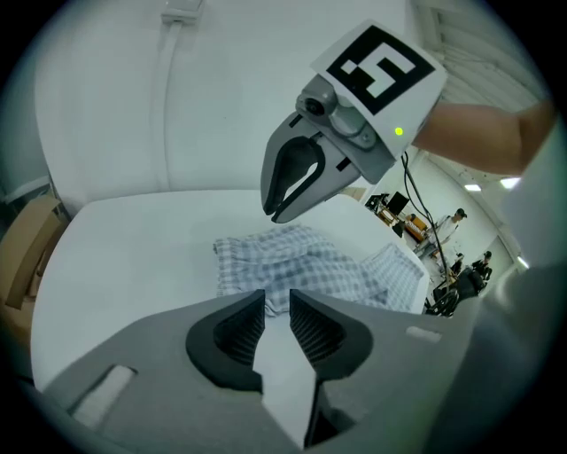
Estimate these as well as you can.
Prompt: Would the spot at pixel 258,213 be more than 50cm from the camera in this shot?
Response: no

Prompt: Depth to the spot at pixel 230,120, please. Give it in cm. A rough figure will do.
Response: Looking through the camera, the spot at pixel 230,120 is about 32cm away.

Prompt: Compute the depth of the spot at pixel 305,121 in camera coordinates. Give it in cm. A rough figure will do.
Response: From the viewpoint of this photo, the spot at pixel 305,121 is 11cm away.

